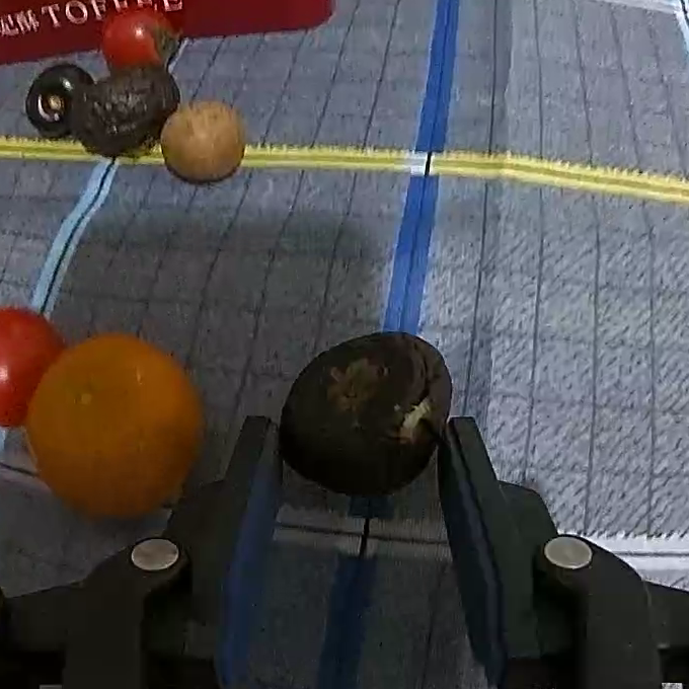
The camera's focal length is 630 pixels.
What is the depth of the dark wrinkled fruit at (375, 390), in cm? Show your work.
Physical span ~ 3.4 cm
Edges: (330, 490), (402, 333)
Apparent span = sqrt((402 - 330)**2 + (490 - 333)**2) = 173 px
Depth = focal length * physical span / apparent span = 630 * 3.4 / 173 = 12.4 cm
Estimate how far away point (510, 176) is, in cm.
18.4
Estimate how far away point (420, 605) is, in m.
0.125
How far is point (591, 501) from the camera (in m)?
0.134
